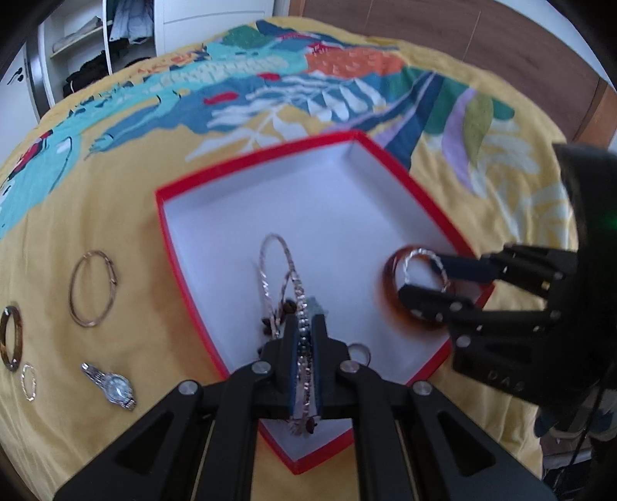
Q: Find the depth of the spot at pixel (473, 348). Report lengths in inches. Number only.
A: 3.1
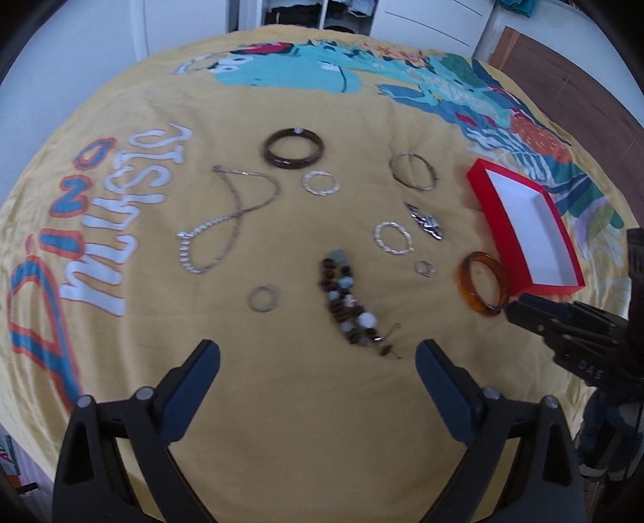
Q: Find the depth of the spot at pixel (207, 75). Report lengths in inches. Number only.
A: 14.7
